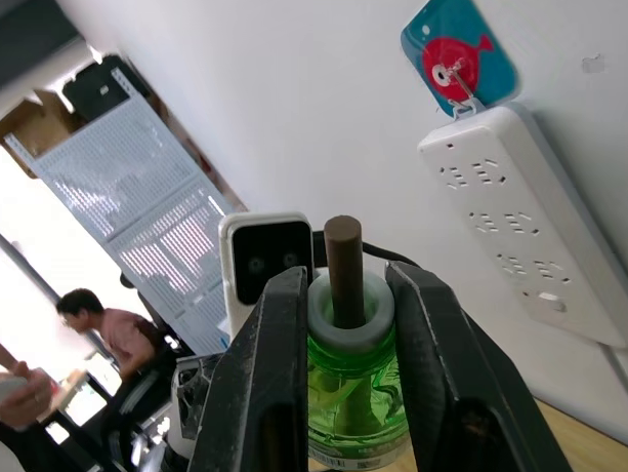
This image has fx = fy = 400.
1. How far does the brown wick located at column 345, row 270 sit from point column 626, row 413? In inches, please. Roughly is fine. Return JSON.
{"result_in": 15}
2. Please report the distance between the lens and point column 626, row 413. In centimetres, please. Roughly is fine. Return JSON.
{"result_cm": 34}
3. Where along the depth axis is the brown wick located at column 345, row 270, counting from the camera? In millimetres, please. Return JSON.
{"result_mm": 82}
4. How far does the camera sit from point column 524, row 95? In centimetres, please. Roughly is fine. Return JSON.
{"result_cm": 23}
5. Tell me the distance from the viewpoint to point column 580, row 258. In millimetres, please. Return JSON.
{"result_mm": 238}
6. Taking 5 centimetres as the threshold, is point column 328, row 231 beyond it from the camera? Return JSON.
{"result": true}
